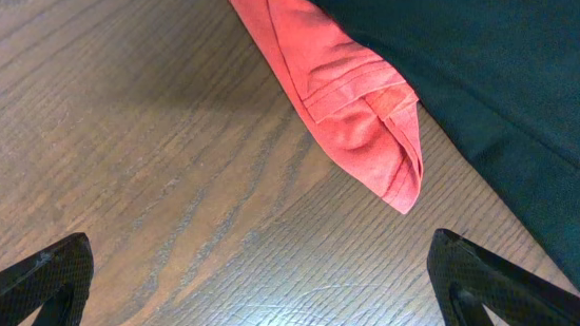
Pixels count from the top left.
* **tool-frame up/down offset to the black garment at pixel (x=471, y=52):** 2.8 centimetres up.
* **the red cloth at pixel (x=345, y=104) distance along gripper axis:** 13.2 centimetres.
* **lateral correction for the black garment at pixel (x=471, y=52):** 14.0 centimetres to the right.
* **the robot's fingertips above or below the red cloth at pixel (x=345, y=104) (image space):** Below.
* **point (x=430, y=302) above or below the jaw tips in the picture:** Below.
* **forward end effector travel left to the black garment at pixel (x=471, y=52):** 15.5 centimetres.
